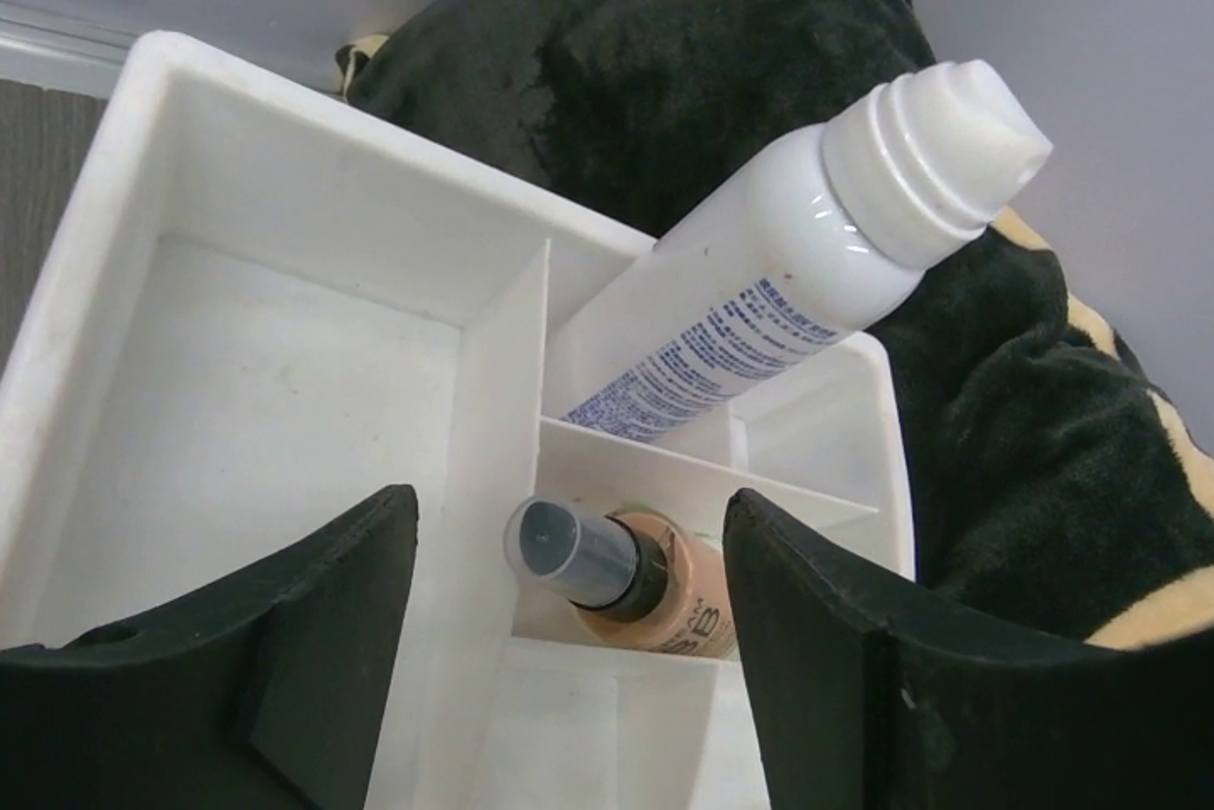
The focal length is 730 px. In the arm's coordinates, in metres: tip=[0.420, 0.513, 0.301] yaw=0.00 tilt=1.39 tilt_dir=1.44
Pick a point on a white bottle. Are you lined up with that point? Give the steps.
White bottle: at (805, 252)
Where the gripper would land if lowered straight down: (547, 511)
Gap right in the picture ≈ 0.019 m
Gap up in the picture ≈ 0.037 m
Picture right, in the arm's axes = (cos(yaw), sin(yaw)) = (cos(0.00), sin(0.00)) = (1.000, 0.000)
Picture up, in the arm's axes = (-sin(yaw), cos(yaw)) = (0.000, 1.000)
Move = gap right × picture right + gap up × picture up = 0.019 × (1.000, 0.000) + 0.037 × (0.000, 1.000) = (0.019, 0.037) m
New position = tip + move = (0.420, 0.513) + (0.019, 0.037) = (0.439, 0.550) m
Length of the move = √(0.019² + 0.037²) = 0.042 m
Lined up (within 0.02 m)? 0.042 ≥ 0.02, so no
